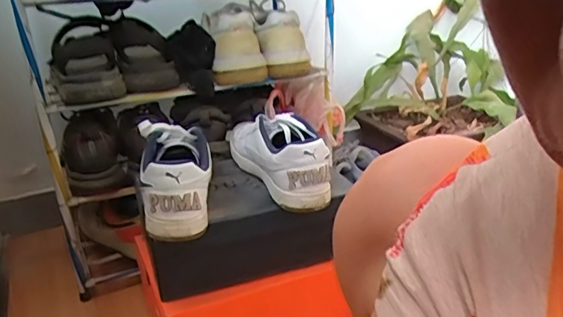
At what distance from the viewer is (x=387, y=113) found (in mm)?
1363

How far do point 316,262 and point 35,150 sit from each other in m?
0.672

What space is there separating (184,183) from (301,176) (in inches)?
6.36

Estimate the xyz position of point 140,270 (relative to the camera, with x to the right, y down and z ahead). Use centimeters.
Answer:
(-26.9, 21.4, 93.8)

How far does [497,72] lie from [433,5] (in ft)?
0.878

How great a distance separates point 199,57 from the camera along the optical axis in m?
0.868

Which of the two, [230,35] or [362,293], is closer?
[362,293]

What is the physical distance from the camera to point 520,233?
0.681ft

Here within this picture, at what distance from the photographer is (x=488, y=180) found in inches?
9.07

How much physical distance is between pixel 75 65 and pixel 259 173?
37.3 centimetres

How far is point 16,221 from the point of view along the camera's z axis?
1.100m

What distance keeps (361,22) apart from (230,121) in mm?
488

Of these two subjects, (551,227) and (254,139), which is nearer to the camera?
(551,227)

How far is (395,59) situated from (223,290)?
2.984 ft

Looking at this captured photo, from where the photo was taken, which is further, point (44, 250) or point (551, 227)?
point (44, 250)

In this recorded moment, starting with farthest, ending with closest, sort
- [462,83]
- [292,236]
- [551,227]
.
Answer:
[462,83]
[292,236]
[551,227]

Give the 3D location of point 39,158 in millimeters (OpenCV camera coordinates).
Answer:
(-536, 1, 1091)

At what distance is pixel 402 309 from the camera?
0.242 metres

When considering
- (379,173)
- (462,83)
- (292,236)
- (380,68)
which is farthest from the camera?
(462,83)

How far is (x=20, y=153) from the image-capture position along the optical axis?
102.9 cm

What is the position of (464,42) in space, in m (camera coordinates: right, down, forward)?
(0.507, -0.320, 1.359)

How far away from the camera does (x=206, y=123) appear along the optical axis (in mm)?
900

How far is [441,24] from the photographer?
1.425 m
